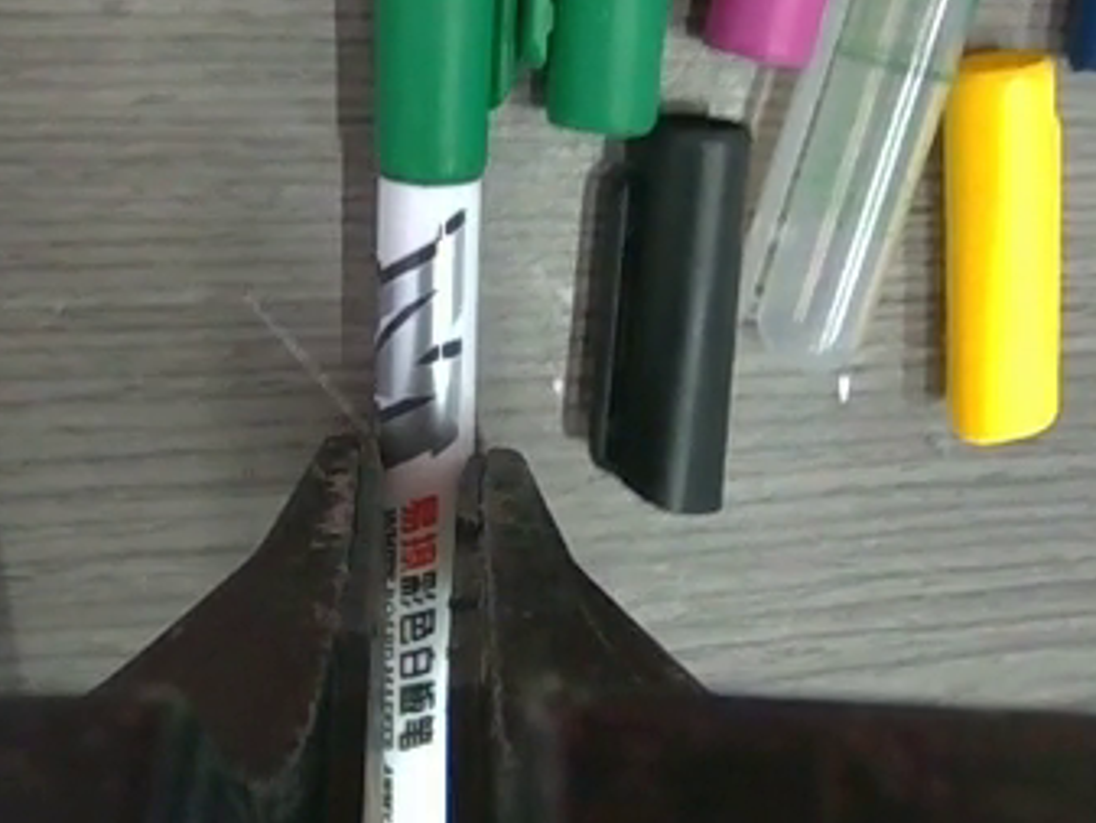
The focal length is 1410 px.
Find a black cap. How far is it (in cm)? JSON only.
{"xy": [658, 424], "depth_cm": 14.5}
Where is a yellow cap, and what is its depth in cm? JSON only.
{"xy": [1003, 144], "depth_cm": 14.6}
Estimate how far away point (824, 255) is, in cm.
14.6
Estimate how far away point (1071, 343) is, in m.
0.166
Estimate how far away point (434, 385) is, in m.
0.138
